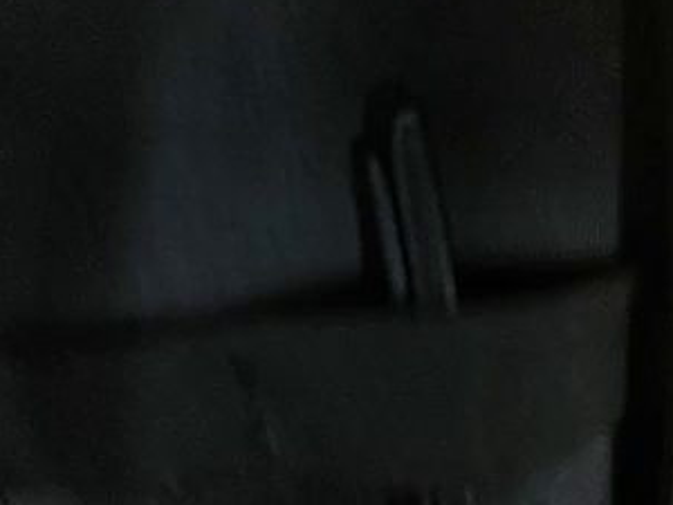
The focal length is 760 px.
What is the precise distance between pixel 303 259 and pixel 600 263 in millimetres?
33

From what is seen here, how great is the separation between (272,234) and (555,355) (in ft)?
0.114

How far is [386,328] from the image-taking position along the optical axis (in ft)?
0.272

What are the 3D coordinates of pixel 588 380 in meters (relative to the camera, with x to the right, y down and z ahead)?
(0.030, 0.015, 0.084)

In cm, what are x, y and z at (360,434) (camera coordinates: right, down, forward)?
(0.3, 2.1, 8.5)

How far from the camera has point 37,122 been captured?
7.7cm

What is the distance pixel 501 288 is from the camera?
8.1cm

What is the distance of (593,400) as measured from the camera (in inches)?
3.36

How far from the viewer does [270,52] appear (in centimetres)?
7.6

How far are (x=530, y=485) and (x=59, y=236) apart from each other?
0.063 metres

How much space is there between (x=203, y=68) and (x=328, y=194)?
0.019 m

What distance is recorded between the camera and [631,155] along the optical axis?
0.079 m

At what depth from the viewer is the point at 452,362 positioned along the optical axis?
0.273 ft

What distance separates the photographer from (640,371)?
0.085m

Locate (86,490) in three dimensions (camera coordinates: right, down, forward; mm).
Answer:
(-31, 28, 85)

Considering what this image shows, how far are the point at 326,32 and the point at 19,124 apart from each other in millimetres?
35

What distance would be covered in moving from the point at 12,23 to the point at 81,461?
0.164 ft

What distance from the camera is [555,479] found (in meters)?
0.088
